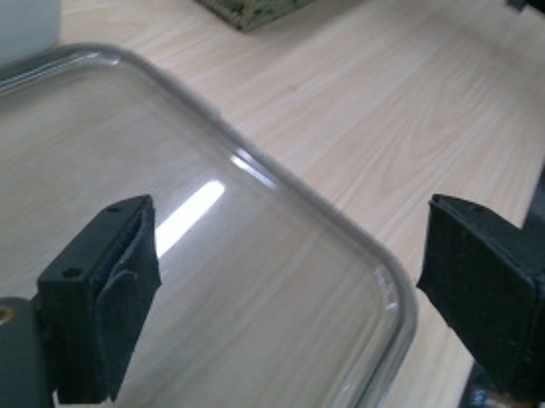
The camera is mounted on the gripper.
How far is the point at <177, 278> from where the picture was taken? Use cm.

Roughly 15.9 cm from the viewpoint.

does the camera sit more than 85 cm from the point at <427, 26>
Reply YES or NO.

NO

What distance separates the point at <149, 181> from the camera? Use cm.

Roughly 18.0 cm from the viewpoint.

